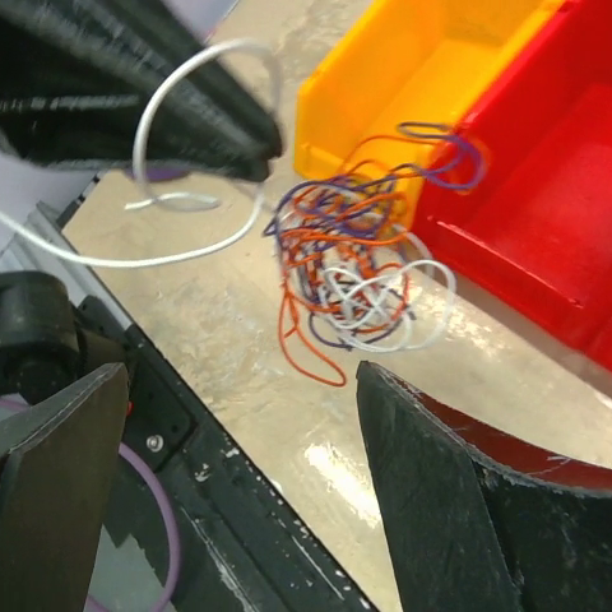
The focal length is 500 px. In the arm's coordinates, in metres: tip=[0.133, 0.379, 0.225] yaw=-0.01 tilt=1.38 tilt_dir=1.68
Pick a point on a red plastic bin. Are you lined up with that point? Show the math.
Red plastic bin: at (546, 235)
Going straight down, the gripper lands at: (419, 471)
Error right in the image ≈ 0.102 m
Error up in the image ≈ 0.134 m
Image right, in the arm's axes = (cos(yaw), sin(yaw)) = (cos(-0.01), sin(-0.01)) = (1.000, -0.010)
Image up, in the arm's axes = (-sin(yaw), cos(yaw)) = (0.010, 1.000)
Move = error right * image right + error up * image up = 0.102 * (1.000, -0.010) + 0.134 * (0.010, 1.000) = (0.103, 0.133) m
New position = tip + move = (0.133, 0.379) + (0.103, 0.133) = (0.236, 0.512) m
Distance to move = sqrt(0.103^2 + 0.133^2) = 0.168 m
Lined up (within 0.02 m)? 0.168 >= 0.02, so no
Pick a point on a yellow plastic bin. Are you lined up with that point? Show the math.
Yellow plastic bin: at (416, 60)
Going straight down, the gripper lands at: (419, 471)
Error right in the image ≈ 0.054 m
Error up in the image ≈ 0.308 m
Image right, in the arm's axes = (cos(yaw), sin(yaw)) = (cos(-0.01), sin(-0.01)) = (1.000, -0.010)
Image up, in the arm's axes = (-sin(yaw), cos(yaw)) = (0.010, 1.000)
Move = error right * image right + error up * image up = 0.054 * (1.000, -0.010) + 0.308 * (0.010, 1.000) = (0.057, 0.307) m
New position = tip + move = (0.133, 0.379) + (0.057, 0.307) = (0.190, 0.686) m
Distance to move = sqrt(0.057^2 + 0.307^2) = 0.312 m
Lined up (within 0.02 m)? 0.312 >= 0.02, so no
